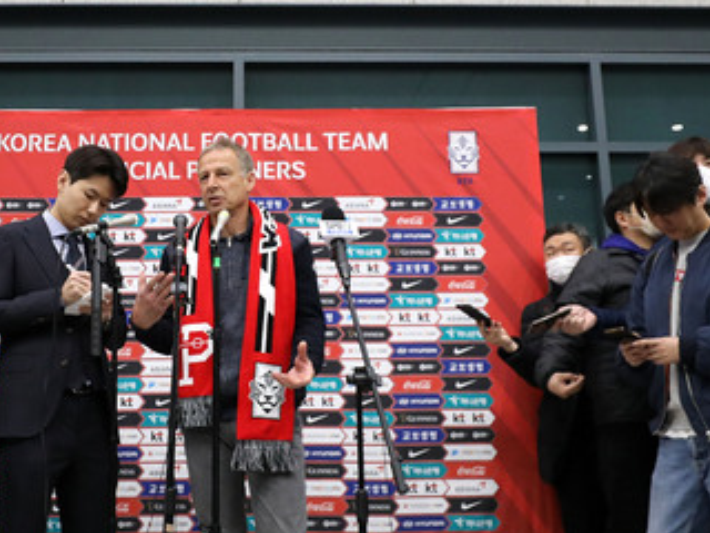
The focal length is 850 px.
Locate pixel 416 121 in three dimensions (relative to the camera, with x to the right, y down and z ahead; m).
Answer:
(0.28, -0.70, 4.30)

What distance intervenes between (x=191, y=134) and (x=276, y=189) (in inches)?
19.6

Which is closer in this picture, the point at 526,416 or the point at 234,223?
the point at 234,223

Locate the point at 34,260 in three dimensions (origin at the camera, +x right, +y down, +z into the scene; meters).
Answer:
(-1.05, -0.02, 2.65)

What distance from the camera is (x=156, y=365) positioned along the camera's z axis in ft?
12.6

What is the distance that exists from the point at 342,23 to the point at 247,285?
9.12 feet

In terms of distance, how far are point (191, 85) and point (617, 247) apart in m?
2.54

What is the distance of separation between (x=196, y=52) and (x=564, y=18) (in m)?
2.20

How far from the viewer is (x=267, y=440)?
2.66 meters

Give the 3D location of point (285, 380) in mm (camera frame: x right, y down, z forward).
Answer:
(-219, 351, 2581)

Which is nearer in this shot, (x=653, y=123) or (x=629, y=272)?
(x=629, y=272)

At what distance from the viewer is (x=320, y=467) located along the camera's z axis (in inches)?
153

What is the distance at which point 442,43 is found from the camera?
523 centimetres

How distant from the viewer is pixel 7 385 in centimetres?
254

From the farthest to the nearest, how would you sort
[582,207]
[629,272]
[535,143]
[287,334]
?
[582,207] > [535,143] > [629,272] > [287,334]

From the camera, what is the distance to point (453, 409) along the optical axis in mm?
4001

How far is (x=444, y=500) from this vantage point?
12.7ft

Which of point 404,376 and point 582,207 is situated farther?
point 582,207

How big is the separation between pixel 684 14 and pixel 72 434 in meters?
4.53

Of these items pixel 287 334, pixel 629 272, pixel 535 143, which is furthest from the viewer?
pixel 535 143

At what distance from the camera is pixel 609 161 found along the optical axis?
516 cm

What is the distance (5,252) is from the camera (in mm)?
2651

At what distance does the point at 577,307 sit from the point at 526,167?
1116mm
